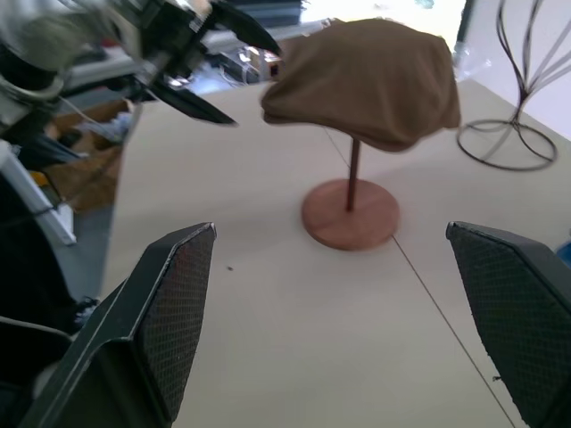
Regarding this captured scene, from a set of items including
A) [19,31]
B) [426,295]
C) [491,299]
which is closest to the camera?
[491,299]

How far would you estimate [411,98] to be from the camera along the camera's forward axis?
0.338 metres

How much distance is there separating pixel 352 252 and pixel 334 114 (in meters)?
0.206

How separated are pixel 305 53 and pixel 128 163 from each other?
427mm

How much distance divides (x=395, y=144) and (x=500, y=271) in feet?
0.918

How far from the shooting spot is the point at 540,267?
2.69 inches

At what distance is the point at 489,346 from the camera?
8.5cm

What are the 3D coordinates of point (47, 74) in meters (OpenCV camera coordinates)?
(-0.231, -0.137, 0.342)

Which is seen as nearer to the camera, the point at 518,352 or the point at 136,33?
the point at 518,352

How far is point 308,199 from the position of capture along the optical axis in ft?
1.748

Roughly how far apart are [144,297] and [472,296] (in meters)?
0.080

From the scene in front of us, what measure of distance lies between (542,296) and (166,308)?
0.232 ft

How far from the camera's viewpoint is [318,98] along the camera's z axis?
33.0 centimetres

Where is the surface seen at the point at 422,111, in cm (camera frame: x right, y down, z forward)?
(13.5, -9.8, 34.0)

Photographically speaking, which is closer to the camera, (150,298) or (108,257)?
(150,298)

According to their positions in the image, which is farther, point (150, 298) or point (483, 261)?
point (483, 261)

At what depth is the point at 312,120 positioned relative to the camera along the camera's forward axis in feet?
1.096

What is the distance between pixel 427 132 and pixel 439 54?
0.096m

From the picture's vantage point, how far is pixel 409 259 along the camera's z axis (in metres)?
0.452

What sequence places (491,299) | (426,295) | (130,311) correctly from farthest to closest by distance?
(426,295), (491,299), (130,311)

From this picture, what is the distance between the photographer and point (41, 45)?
0.315 metres

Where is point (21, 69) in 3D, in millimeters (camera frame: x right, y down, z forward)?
(-248, -136, 331)

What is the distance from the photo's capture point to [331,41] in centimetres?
35.5
